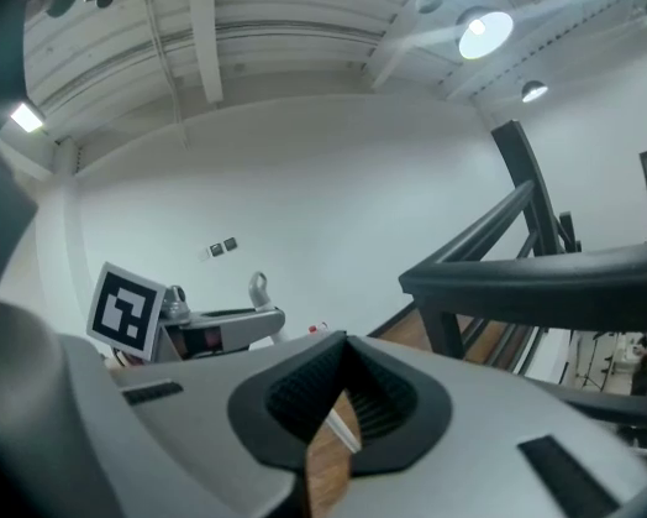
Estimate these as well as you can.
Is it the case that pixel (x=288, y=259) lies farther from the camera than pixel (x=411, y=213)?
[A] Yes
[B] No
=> [B]
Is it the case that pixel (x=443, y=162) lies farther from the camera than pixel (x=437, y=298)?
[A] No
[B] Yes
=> [B]
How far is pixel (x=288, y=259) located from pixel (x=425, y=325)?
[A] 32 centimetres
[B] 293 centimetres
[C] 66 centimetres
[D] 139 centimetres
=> [D]
